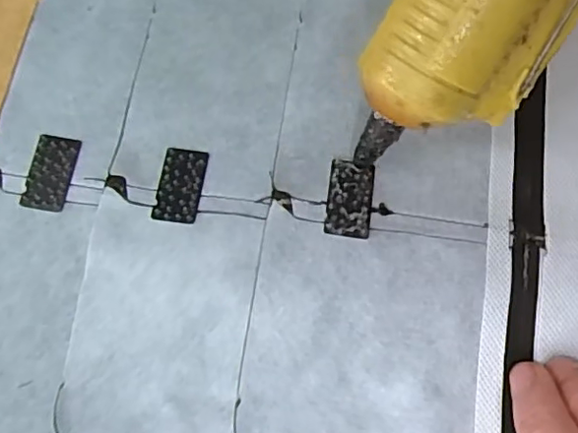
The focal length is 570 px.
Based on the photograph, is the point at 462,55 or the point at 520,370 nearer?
the point at 462,55

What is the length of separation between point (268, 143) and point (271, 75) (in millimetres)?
29

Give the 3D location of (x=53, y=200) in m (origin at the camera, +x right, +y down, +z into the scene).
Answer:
(-0.087, -0.006, 0.210)

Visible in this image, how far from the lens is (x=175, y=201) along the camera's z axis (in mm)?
206

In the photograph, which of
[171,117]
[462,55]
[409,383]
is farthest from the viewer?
[171,117]

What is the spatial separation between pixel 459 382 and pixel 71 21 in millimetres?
203

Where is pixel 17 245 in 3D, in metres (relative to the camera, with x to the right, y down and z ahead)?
(-0.099, 0.011, 0.207)

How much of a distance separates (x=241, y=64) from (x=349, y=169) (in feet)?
0.201

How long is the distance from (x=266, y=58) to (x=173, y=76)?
1.47 inches

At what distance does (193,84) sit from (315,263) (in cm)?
8.7

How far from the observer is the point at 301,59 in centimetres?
22.4

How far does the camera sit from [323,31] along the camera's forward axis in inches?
8.94

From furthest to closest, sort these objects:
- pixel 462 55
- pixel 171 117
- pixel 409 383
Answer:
pixel 171 117
pixel 409 383
pixel 462 55

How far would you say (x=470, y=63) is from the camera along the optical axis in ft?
0.544

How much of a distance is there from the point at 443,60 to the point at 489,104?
3.0 centimetres

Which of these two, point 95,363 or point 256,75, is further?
point 256,75

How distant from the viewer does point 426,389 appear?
19.0 centimetres

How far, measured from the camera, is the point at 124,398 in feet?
0.628

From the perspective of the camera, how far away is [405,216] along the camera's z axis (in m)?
0.205

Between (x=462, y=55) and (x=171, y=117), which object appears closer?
(x=462, y=55)

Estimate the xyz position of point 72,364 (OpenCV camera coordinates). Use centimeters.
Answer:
(-7.4, 5.1, 19.5)

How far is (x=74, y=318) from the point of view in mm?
200

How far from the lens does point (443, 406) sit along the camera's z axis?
190 millimetres
